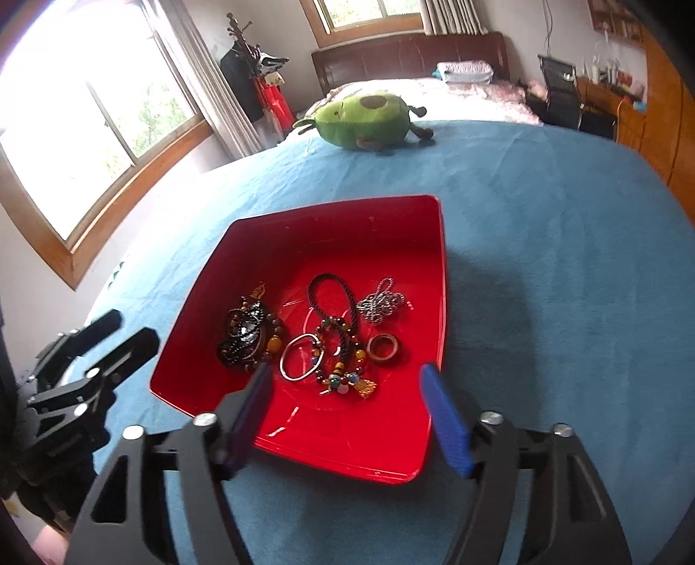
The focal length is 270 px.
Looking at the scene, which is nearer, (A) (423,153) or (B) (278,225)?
(B) (278,225)

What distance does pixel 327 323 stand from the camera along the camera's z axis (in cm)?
25.4

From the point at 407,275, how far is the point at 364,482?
0.20 m

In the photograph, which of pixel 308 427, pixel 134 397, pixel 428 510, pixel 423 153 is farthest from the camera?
pixel 423 153

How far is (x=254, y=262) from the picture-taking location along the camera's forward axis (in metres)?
0.34

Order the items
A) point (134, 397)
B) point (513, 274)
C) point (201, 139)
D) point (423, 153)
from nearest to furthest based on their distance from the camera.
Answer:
1. point (513, 274)
2. point (134, 397)
3. point (423, 153)
4. point (201, 139)

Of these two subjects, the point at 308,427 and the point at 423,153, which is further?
the point at 423,153

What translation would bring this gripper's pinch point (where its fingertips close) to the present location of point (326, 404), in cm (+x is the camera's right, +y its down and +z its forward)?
(-1.8, 5.6, 8.6)

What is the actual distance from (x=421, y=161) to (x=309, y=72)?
2548 millimetres

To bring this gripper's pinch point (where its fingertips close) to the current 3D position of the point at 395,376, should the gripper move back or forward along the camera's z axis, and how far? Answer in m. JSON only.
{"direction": "forward", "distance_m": 0.083}

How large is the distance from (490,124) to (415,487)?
62.2 cm

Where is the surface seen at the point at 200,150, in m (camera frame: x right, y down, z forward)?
(-1.055, -1.051, 1.493)

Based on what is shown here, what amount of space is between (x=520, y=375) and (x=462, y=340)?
0.198 feet

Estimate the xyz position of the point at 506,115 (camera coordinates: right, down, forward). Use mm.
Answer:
(952, -1074, 1098)

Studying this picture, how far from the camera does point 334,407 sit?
21.1cm

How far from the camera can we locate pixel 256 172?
22.33 inches

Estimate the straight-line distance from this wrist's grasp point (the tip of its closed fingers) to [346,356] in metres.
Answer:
0.10

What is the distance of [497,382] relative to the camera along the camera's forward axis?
18.1 centimetres

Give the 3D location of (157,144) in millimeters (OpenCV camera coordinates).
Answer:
(-1261, -1014, 1227)

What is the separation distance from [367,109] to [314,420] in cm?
48.0

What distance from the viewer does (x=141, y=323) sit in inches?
14.66

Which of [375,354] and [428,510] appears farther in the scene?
[375,354]

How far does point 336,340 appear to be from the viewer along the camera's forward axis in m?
0.25

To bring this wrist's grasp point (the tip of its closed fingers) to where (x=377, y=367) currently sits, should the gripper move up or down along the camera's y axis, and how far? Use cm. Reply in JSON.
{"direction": "down", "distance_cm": 2.4}

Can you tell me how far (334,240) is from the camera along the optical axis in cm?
29.9

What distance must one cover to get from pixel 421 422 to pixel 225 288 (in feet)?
0.85

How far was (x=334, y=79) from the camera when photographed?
196.5cm
